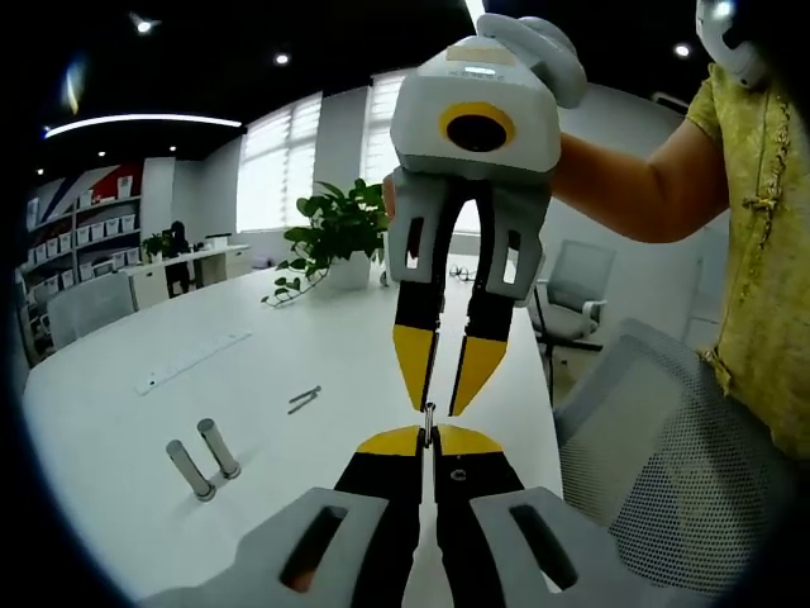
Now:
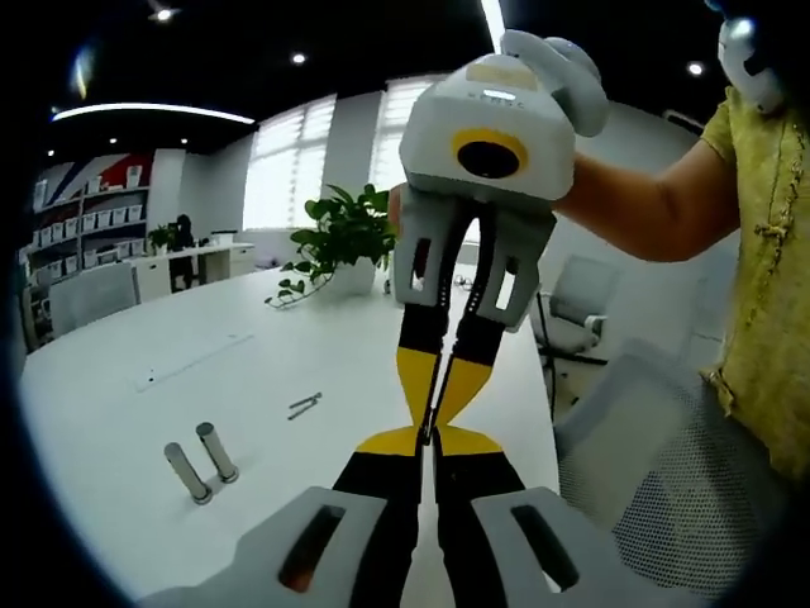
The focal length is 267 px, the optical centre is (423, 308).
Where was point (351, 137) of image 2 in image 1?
[339, 133]
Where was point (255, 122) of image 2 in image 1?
[242, 124]
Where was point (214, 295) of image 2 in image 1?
[211, 297]
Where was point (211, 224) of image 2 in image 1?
[205, 229]
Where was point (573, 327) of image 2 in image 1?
[571, 314]
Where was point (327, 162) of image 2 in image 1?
[317, 160]
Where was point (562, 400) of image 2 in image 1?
[561, 387]
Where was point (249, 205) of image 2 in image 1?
[242, 208]
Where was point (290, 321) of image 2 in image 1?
[287, 318]
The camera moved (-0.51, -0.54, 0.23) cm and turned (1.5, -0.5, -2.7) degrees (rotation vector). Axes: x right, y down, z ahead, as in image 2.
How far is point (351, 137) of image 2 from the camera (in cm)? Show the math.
Same point in image 1: (339, 133)
Lens distortion: too large to triangulate
Estimated depth ≈ 237.5 cm
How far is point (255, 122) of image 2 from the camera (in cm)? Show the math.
Same point in image 1: (242, 124)
Lens distortion: too large to triangulate
Estimated depth ≈ 279.5 cm
